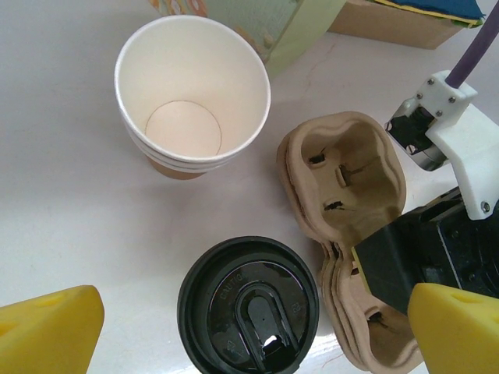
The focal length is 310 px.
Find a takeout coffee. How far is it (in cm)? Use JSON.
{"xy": [249, 303], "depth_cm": 17.2}
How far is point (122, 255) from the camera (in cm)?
25.2
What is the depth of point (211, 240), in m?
0.276
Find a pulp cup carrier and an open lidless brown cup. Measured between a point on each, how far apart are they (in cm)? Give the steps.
Pulp cup carrier: pixel (343, 180), depth ~ 29.7 cm
Open lidless brown cup: pixel (192, 98), depth ~ 25.5 cm
Difference across the image ~ 15.4 cm
Depth difference = 29.7 - 25.5 = 4.2 cm
Straight-line distance = sqrt(difference across the image**2 + depth difference**2) = sqrt(15.4**2 + 4.2**2) = 16.0 cm
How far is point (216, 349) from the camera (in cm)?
16.3
